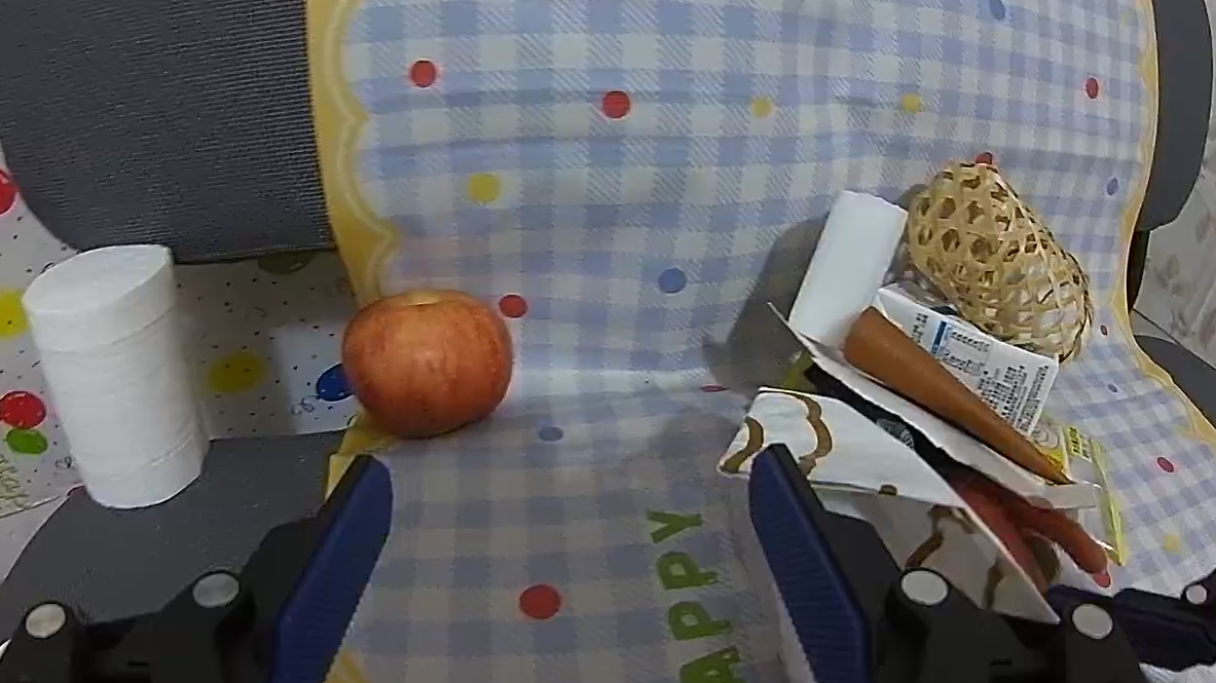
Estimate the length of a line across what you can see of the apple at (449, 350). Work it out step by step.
Physical size ≈ 7.8 cm
Edge pixels: (352, 390), (506, 328)
Apparent size = √((506 − 352)² + (390 − 328)²) = 166 px
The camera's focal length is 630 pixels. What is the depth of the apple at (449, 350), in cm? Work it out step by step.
Depth = focal length × physical size ÷ apparent size = 630 × 7.8 ÷ 166 = 29.6 cm
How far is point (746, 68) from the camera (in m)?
0.269
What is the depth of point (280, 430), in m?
0.492
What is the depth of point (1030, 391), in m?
0.242
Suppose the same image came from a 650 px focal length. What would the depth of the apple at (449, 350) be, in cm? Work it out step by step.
Depth = focal length × physical size ÷ apparent size = 650 × 7.8 ÷ 166 = 30.5 cm
